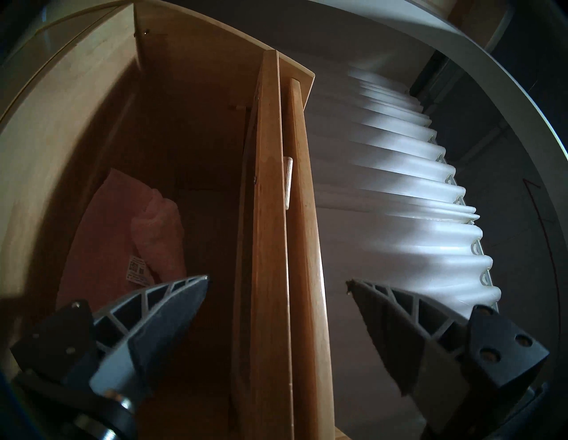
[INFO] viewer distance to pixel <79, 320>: 5 centimetres
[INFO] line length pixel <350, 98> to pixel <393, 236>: 140 centimetres
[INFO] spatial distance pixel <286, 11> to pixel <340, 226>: 207 centimetres
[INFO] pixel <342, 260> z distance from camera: 117 centimetres
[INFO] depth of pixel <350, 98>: 194 centimetres
